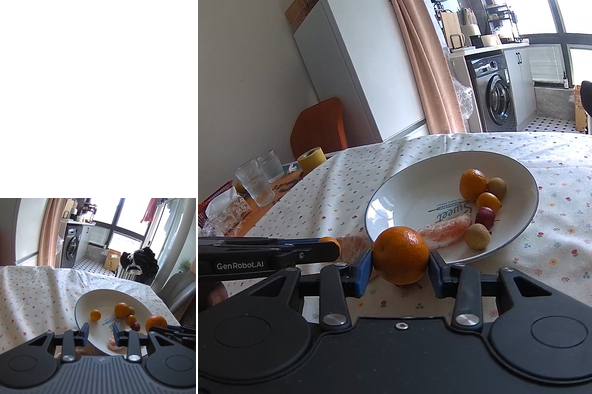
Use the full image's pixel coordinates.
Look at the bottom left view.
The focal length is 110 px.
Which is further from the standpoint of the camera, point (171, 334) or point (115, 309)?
point (115, 309)

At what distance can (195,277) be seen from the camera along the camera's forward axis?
2.593 feet

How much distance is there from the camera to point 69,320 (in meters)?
0.243

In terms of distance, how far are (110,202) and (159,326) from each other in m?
2.948

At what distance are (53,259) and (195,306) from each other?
1.834m

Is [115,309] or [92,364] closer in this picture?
[92,364]

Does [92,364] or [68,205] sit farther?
[68,205]

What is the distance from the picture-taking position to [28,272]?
355 mm

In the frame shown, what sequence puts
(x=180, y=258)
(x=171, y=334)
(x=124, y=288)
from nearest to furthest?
(x=171, y=334) → (x=124, y=288) → (x=180, y=258)

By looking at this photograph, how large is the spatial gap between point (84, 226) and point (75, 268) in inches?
34.06

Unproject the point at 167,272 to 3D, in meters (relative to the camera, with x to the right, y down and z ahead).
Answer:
(0.803, -0.279, 1.098)

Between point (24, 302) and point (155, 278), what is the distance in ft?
4.462

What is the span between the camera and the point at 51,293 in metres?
0.301

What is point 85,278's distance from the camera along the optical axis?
422mm

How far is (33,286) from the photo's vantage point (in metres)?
0.303

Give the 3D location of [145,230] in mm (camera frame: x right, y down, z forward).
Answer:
(1089, -1551, 2137)

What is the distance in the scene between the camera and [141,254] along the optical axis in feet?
3.656

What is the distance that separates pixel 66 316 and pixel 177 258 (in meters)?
1.295

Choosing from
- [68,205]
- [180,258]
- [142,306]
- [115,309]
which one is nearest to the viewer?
[115,309]

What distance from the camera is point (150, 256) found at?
108.3 cm

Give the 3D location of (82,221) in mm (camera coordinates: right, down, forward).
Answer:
(-279, -1321, 1649)

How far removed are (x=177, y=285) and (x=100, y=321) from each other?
1115 millimetres

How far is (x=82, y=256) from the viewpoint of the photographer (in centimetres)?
253.6
